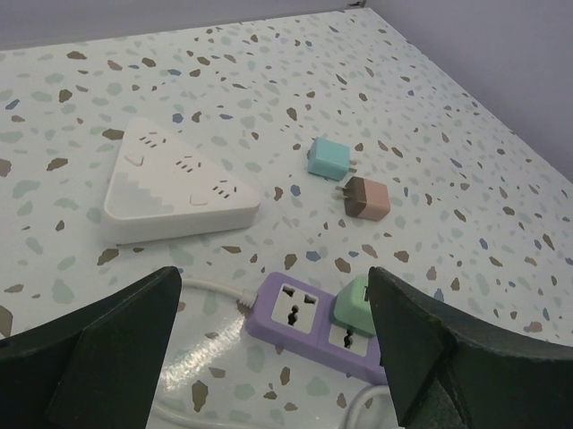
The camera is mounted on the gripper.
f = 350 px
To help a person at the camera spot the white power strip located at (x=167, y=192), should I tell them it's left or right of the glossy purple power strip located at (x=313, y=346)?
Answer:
left
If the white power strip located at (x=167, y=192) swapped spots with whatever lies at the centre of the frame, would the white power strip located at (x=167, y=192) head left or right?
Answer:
right
